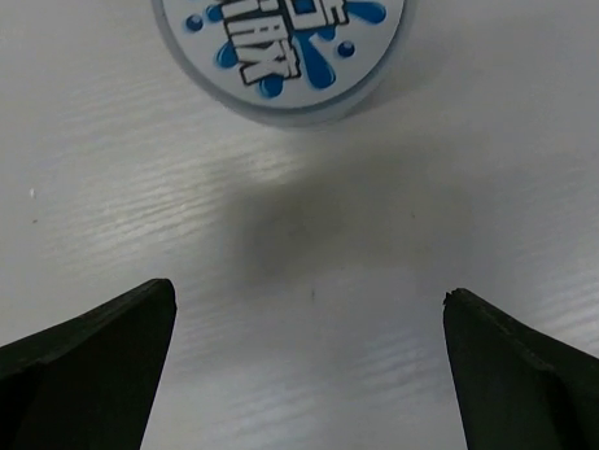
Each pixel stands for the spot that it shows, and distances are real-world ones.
How far off is point <206, 274> from point <414, 158>?
It comes to 9.3 cm.
Is the distance from the camera to point <315, 35> greater than the distance to point <302, 134>? (yes/no)
No
From where this photo was taken, how far away is point <390, 228>?
Its depth is about 19.8 cm.
Estimate how far from the lens point <13, 249> is.
Approximately 20.5 cm.
How far away does point <414, 158> sit from the point where this was shot?
I'd estimate 19.4 cm.
